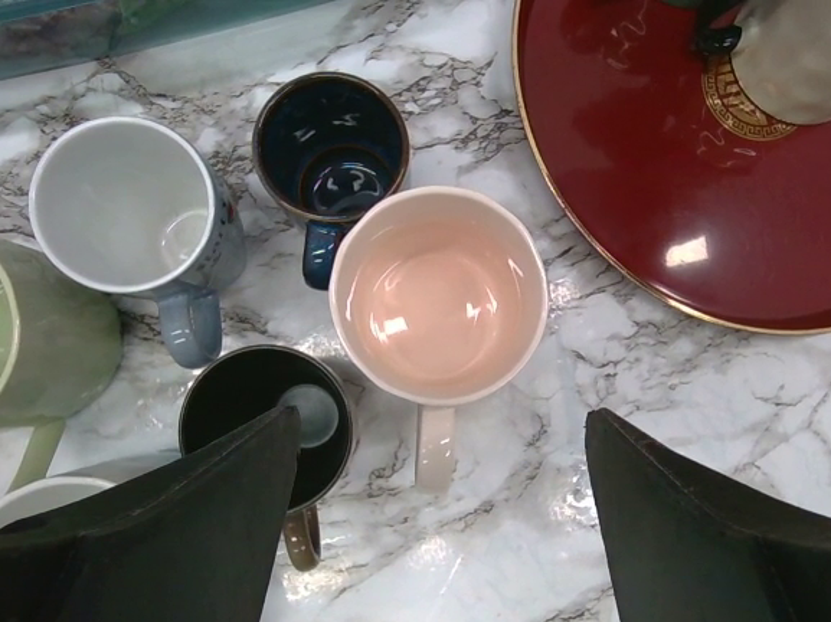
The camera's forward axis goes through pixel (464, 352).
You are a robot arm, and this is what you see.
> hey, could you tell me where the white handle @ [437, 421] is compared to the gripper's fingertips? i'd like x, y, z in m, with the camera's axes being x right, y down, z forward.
(-0.005, 0.009, 0.082)
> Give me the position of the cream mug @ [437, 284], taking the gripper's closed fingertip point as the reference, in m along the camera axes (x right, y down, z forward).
(-0.008, -0.053, 0.138)
